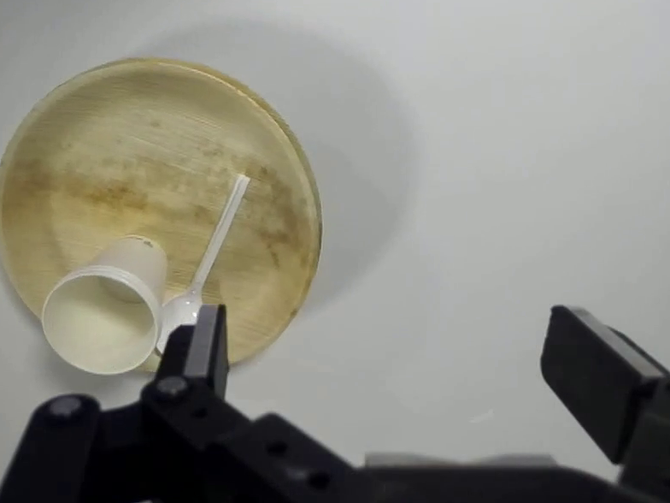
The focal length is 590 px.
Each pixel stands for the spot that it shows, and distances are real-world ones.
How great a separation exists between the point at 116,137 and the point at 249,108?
109mm

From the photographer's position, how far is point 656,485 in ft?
0.289

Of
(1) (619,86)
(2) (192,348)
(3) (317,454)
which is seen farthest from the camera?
(1) (619,86)

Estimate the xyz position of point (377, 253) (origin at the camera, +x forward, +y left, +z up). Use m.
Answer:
(0.516, -0.035, -0.002)

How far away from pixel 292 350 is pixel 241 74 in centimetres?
24.6

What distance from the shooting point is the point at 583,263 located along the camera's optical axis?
21.38 inches

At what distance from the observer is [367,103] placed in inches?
18.65

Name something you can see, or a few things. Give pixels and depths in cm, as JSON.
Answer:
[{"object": "cup", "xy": [104, 315], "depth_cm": 44.8}, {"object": "white spoon", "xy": [221, 239], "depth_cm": 45.5}]

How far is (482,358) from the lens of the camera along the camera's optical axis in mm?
562

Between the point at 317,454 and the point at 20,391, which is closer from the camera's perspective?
the point at 317,454

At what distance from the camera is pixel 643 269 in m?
0.552

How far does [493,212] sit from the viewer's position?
0.517 meters

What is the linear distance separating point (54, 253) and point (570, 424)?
1.655 feet

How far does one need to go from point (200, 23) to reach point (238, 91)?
79 millimetres

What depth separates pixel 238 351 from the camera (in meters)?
0.480

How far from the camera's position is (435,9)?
18.07 inches

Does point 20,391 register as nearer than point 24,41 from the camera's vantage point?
No

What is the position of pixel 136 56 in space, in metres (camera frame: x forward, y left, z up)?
(0.439, 0.154, 0.151)
